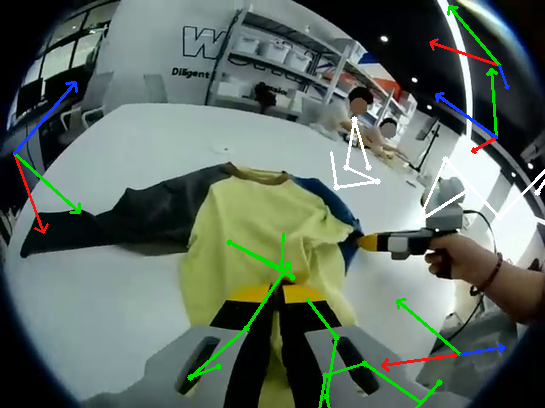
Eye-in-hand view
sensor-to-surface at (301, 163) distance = 50.7 cm.
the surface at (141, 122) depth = 42.5 cm.
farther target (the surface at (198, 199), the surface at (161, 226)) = The surface at (198, 199).
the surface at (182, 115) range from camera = 57.3 cm.
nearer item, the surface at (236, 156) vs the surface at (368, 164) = The surface at (236, 156).
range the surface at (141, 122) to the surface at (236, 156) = 38.3 cm.
